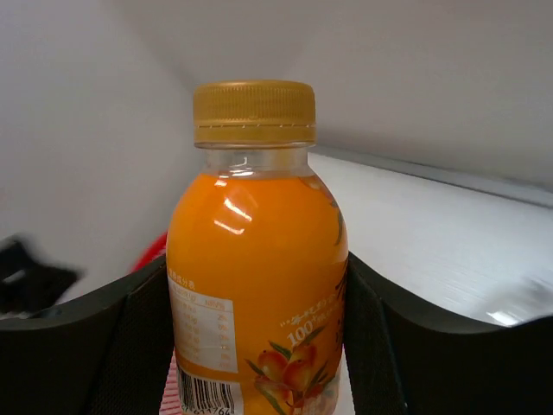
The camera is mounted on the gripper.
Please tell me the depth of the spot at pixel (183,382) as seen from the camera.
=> Approximately 4.4 in
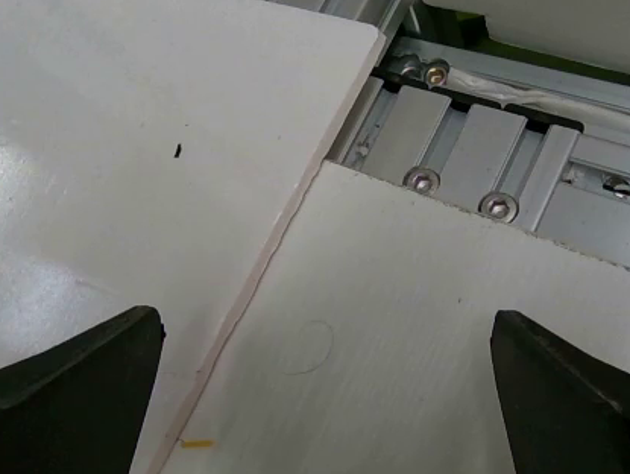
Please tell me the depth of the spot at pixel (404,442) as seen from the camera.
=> Approximately 6.8 in
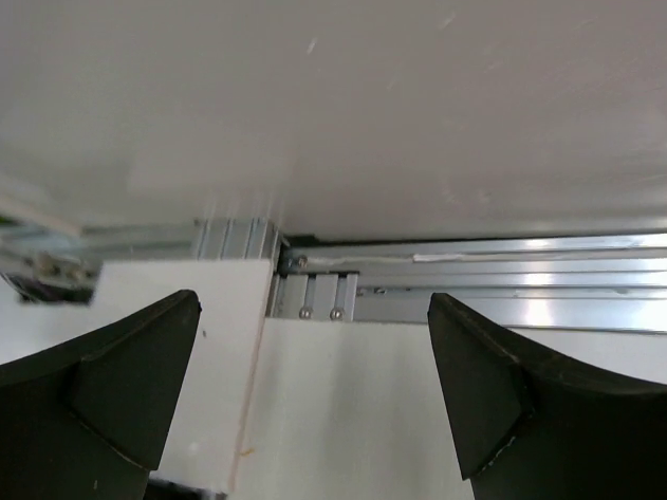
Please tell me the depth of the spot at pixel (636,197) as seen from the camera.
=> Approximately 10.6 in
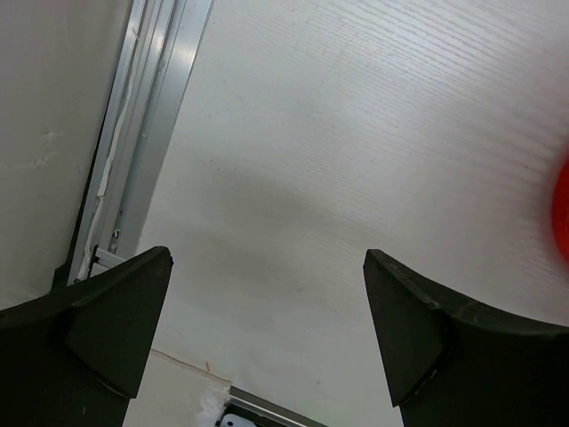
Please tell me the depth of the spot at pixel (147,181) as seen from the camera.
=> Approximately 12.6 in
